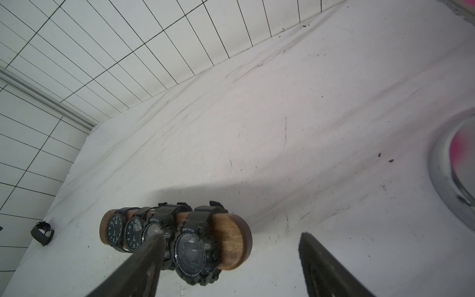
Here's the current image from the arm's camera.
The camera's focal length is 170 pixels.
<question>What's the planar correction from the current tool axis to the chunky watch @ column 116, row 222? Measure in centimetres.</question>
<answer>Left by 18 cm, down by 12 cm.</answer>
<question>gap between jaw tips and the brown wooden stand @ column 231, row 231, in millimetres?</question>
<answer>Roughly 84 mm.</answer>
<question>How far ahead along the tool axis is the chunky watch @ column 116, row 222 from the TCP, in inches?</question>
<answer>Roughly 5 in.</answer>
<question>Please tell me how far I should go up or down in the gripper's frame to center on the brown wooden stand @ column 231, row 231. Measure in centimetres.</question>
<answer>Down by 6 cm.</answer>
